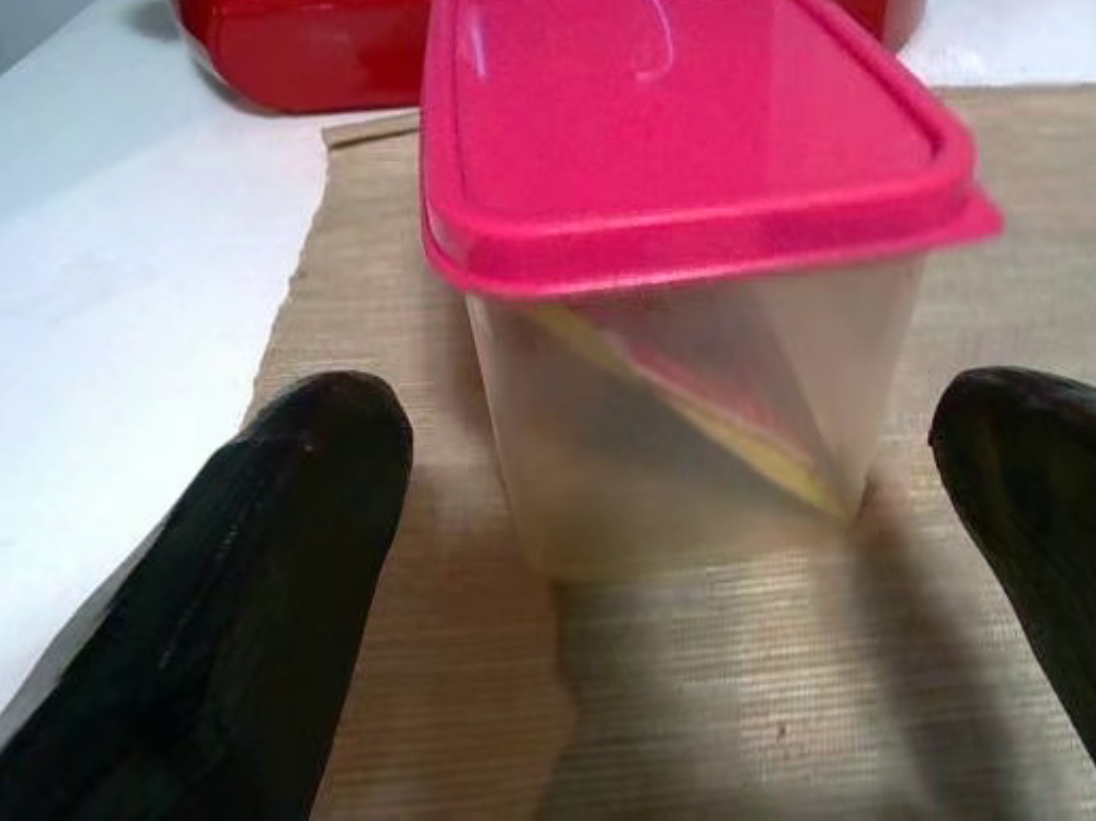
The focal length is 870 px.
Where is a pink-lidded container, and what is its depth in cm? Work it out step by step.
Pixel: (692, 192)
Opposite edges: (459, 288), (985, 196)
Apparent span = sqrt((985 - 459)**2 + (288 - 196)**2) = 534 px
True span ~ 6.0 cm
Distance = focal length * true span / apparent span = 870 * 6.0 / 534 = 9.8 cm
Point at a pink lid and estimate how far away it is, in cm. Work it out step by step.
Pixel: (658, 118)
Opposite edges: (422, 141), (926, 91)
Apparent span = sqrt((926 - 422)**2 + (141 - 91)**2) = 506 px
True span ~ 6.4 cm
Distance = focal length * true span / apparent span = 870 * 6.4 / 506 = 11.0 cm
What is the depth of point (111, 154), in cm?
25.5
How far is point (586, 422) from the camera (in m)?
0.109
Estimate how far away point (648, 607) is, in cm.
12.3
